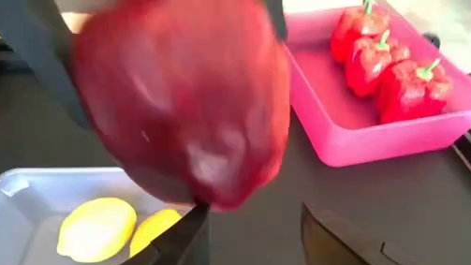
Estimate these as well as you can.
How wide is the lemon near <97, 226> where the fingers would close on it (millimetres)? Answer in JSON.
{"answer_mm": 55}
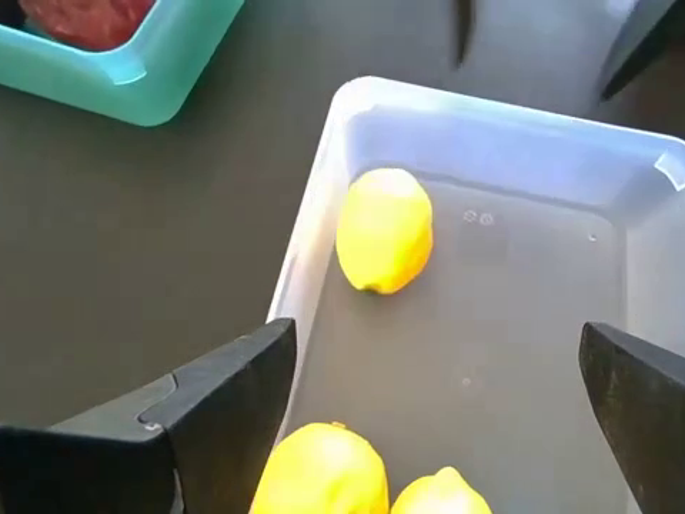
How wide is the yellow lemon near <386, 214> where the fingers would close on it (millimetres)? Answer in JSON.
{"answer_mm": 47}
